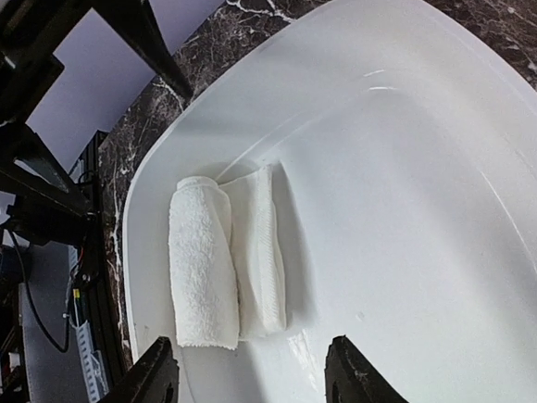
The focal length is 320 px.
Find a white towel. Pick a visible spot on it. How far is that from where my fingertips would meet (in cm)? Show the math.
Where the fingertips would meet: at (251, 353), depth ≈ 9.4 cm
White towel: at (202, 270), depth ≈ 21.4 cm
Ahead = object depth - fingertip depth = 21.4 - 9.4 = 12.0 cm
Right of the fingertips ≈ -3.4 cm
Down from the fingertips ≈ 0.2 cm
Total distance = √(ahead² + right² + down²) = √(12.0² + (-3.4)² + 0.2²) = 12.5 cm
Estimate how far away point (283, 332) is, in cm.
22.2
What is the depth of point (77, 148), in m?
0.605
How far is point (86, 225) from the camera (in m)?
0.452
